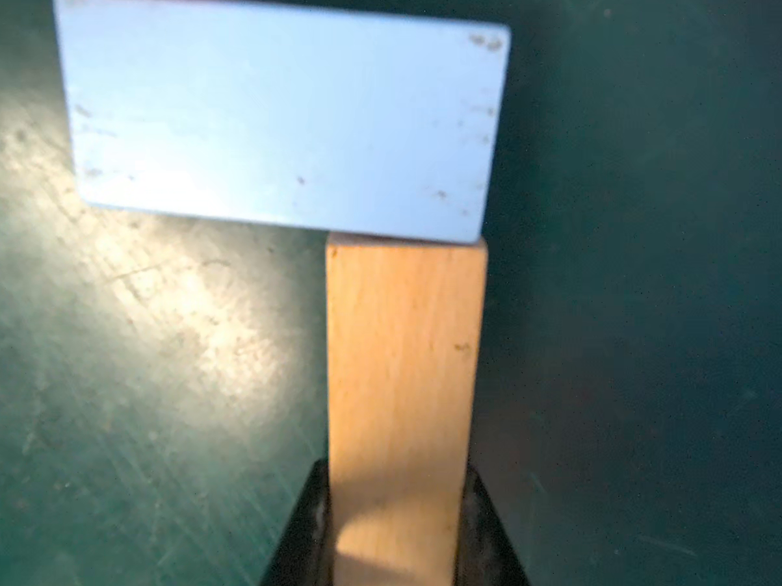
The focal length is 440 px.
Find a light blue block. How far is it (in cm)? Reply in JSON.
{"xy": [259, 113], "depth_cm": 6.2}
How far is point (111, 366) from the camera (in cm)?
9.3
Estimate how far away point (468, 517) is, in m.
0.081
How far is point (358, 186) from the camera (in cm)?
6.5
